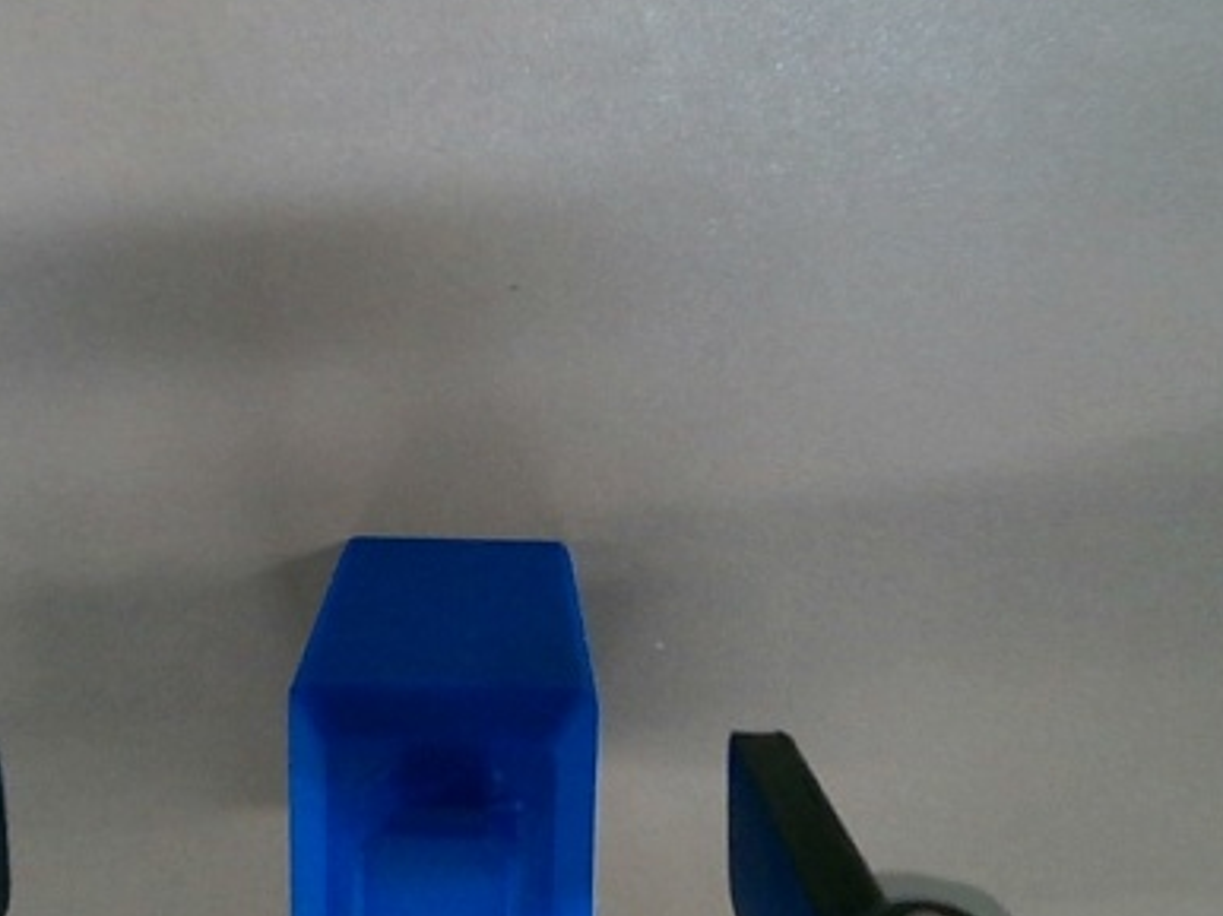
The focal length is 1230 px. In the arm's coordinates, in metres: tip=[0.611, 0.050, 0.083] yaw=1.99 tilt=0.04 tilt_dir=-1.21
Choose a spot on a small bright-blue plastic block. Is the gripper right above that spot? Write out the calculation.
Small bright-blue plastic block: at (445, 689)
Spot straight below the gripper: (404, 618)
Gap right in the image ≈ 0.007 m
Gap up in the image ≈ -0.004 m
Image right, in the arm's axes = (cos(yaw), sin(yaw)) = (cos(1.99), sin(1.99)) = (-0.407, 0.913)
Image up, in the arm's axes = (-sin(yaw), cos(yaw)) = (-0.913, -0.407)
Move = gap right * image right + gap up * image up = 0.007 * (-0.407, 0.913) + (-0.004) * (-0.913, -0.407) = (0.001, 0.008) m
Target = tip + move = (0.611, 0.050) + (0.001, 0.008) = (0.612, 0.058) m
Distance to move = sqrt(0.001^2 + 0.008^2) = 0.008 m
Lined up (within 0.02 m)? 0.008 < 0.02, so yes
